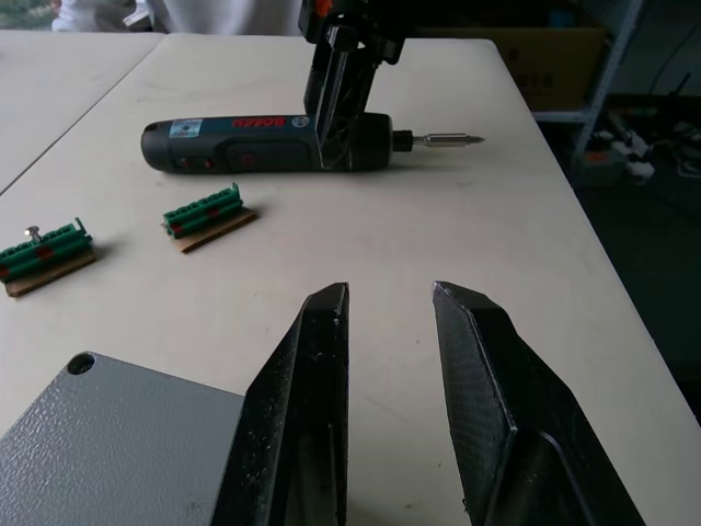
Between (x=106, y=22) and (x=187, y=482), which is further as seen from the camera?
(x=106, y=22)

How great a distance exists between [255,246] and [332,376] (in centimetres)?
19.8

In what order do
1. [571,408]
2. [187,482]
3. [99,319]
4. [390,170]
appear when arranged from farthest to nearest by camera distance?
[390,170] > [99,319] > [187,482] > [571,408]

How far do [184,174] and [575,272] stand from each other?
26.2 centimetres

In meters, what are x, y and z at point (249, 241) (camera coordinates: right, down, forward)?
(-0.061, -0.012, 0.256)

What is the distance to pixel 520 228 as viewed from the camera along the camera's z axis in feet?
0.86

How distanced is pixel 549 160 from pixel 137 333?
0.29 m

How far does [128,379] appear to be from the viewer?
128 mm

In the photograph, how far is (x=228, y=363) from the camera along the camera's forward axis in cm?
19.7

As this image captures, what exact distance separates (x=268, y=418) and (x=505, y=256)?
0.691ft

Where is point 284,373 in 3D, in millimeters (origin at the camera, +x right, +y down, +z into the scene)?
(-11, 18, 69)

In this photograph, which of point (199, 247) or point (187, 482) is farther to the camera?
point (199, 247)

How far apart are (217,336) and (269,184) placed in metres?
0.13

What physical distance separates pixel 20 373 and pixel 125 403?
0.11 metres

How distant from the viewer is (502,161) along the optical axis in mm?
316

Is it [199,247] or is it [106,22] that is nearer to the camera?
[199,247]

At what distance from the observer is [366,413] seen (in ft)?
0.59

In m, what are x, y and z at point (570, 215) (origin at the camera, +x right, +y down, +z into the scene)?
(0.138, -0.030, 0.272)

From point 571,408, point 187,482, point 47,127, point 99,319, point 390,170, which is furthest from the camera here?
point 47,127

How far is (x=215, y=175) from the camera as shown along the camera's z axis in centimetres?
30.5

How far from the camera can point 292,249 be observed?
25.0 centimetres

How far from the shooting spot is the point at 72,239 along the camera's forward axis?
0.778ft

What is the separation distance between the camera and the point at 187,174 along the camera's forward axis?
1.004 feet
